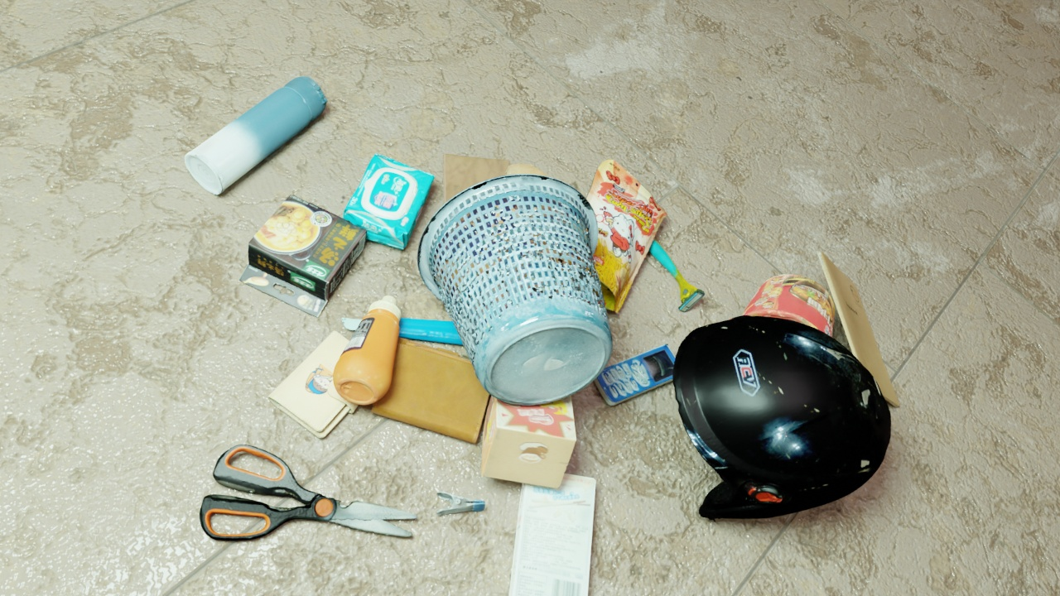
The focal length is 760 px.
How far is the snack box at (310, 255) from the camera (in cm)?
97.3
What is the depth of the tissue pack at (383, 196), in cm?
104.2
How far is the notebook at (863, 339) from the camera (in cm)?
109.1
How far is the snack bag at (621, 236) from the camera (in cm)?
107.5
